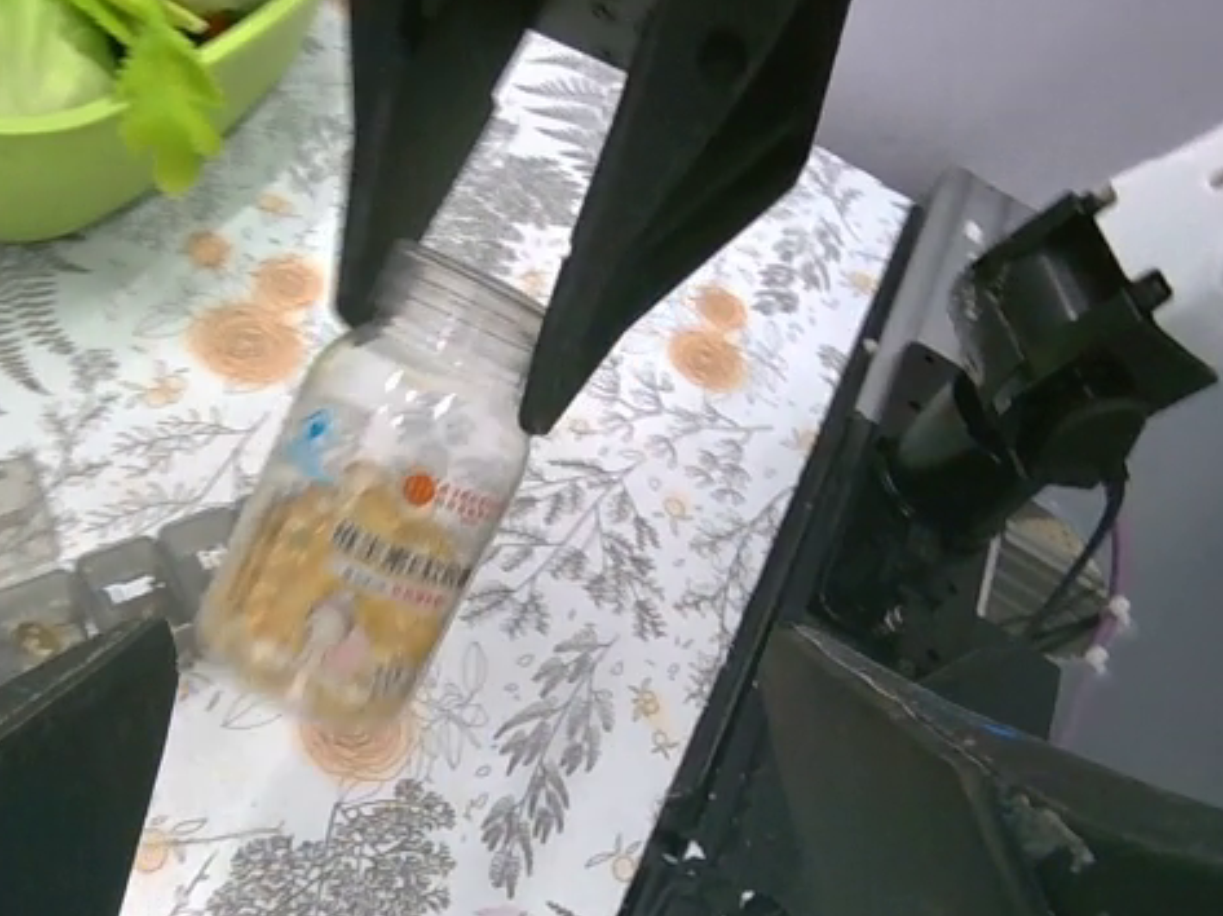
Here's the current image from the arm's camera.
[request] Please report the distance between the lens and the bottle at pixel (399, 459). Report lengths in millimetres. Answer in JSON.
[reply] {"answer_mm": 187}
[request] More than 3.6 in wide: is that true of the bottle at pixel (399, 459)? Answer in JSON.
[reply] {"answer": false}
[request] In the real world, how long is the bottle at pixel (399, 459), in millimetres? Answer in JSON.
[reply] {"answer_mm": 88}
